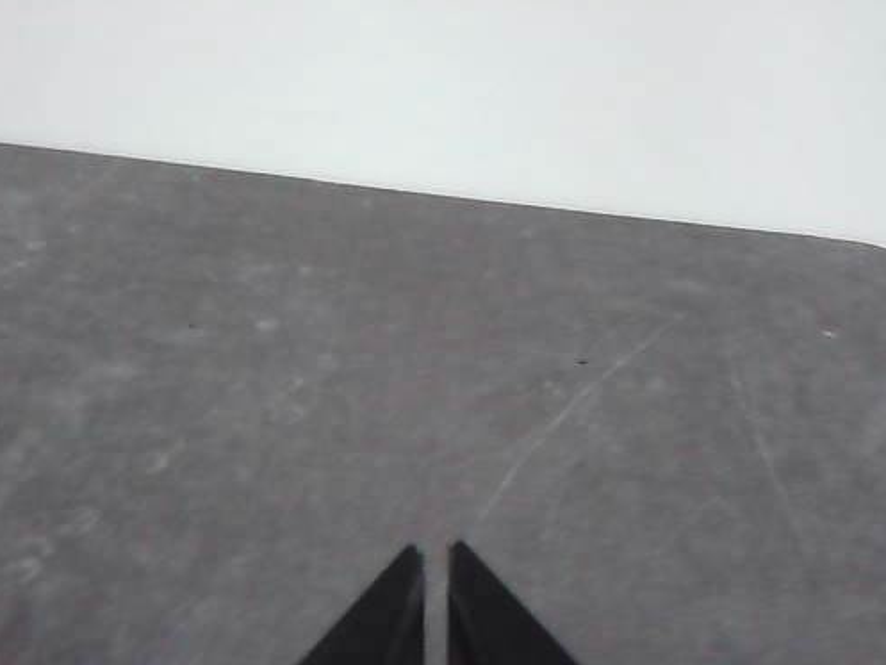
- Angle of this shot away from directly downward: 63 deg
